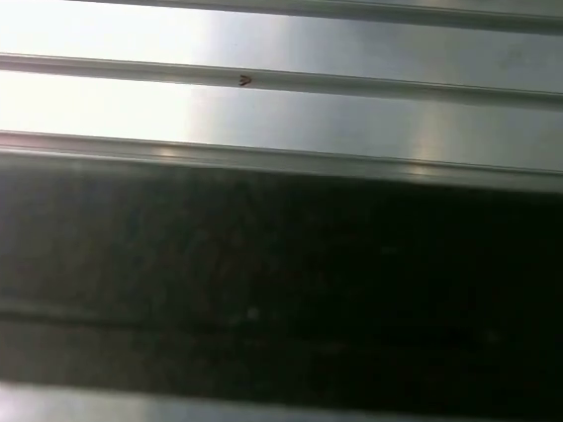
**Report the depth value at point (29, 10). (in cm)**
19.3

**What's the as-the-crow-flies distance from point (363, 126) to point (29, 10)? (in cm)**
17.9

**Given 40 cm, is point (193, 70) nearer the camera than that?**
Yes.

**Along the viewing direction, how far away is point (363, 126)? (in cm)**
19.3

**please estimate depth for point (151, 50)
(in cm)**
19.5

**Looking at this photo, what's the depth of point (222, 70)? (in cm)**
19.6

